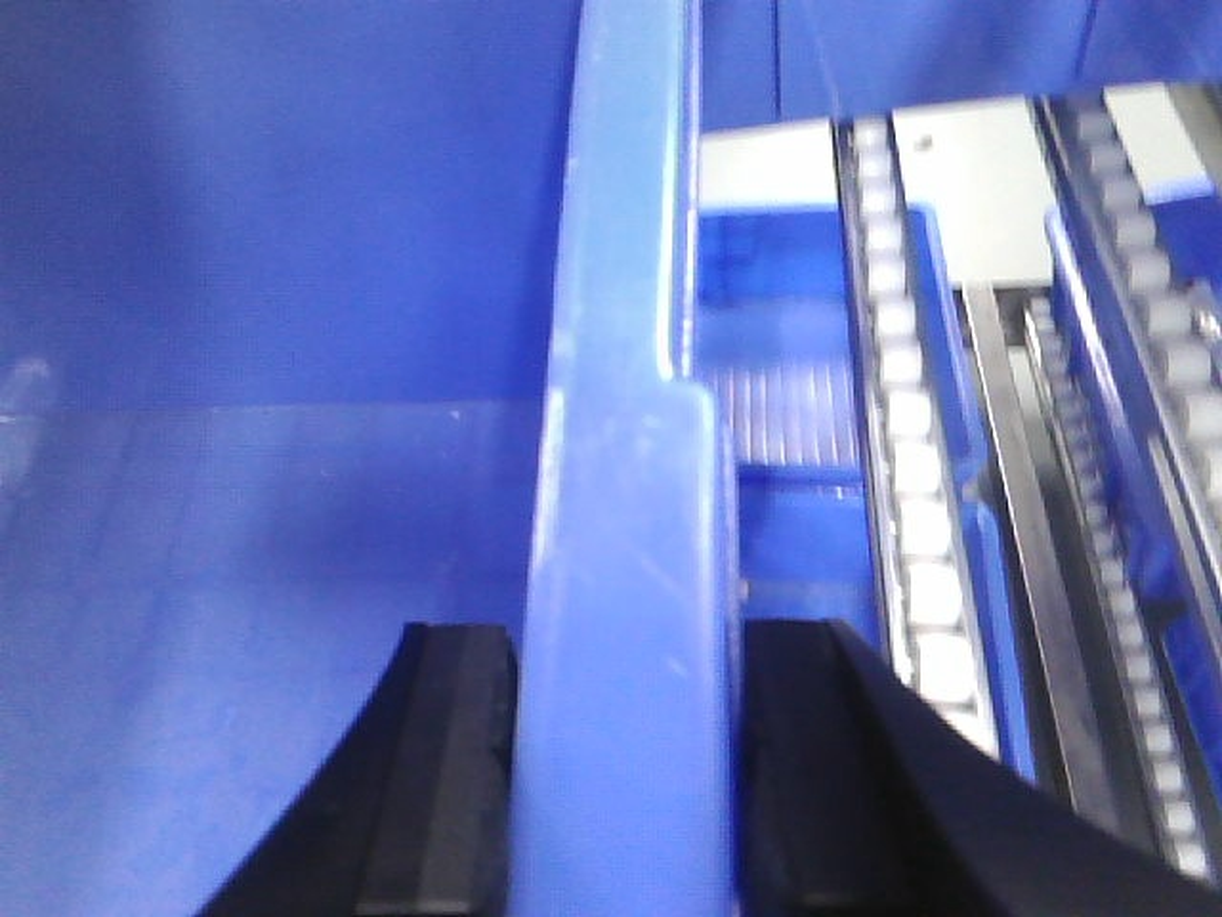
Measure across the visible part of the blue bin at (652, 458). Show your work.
True size ≈ 2.2 cm
Opposite edges: (541, 457), (732, 460)
Size in pixels = √((732 - 541)² + (460 - 457)²) = 191 px
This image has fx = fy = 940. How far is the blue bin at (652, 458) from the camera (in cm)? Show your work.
Depth = focal length · true size / size in pixels = 940 · 2.2 / 191 = 10.8 cm
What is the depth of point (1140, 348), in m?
0.495
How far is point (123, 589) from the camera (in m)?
0.299
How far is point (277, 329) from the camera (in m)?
0.291
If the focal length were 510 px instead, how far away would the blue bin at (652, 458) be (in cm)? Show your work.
Depth = focal length · true size / size in pixels = 510 · 2.2 / 191 = 5.9 cm
